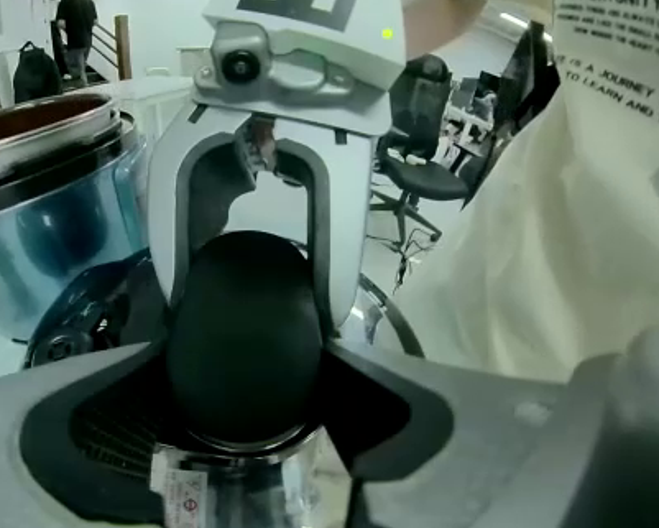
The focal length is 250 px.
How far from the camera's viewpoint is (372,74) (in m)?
0.096

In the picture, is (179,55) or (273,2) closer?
(273,2)

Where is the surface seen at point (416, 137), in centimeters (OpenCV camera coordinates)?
(63.5, -82.4, 161.4)

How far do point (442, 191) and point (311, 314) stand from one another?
1508 mm

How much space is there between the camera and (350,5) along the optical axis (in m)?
0.073

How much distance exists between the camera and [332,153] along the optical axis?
0.355 feet

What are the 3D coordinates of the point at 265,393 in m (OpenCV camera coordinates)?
(-0.023, 0.053, 0.095)

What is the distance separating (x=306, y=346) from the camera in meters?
0.108

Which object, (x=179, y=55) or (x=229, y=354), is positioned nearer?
(x=229, y=354)

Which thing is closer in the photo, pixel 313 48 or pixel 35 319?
pixel 313 48

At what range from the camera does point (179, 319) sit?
0.097 meters

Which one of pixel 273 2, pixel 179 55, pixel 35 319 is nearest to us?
pixel 273 2

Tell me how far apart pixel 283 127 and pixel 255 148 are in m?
0.033

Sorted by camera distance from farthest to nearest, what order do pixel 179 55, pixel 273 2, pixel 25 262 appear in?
pixel 179 55
pixel 25 262
pixel 273 2

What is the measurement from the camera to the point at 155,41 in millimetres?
2409

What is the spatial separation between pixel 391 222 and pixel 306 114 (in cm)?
179.4

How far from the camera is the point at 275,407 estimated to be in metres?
0.095

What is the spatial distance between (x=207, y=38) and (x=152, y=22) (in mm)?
1123

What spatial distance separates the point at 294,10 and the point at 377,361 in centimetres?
14.4

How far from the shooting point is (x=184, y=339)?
9.4 centimetres

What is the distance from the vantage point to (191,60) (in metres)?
2.572

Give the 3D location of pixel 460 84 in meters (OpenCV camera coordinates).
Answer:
(2.331, -2.697, 3.451)

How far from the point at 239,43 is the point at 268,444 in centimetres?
16.8
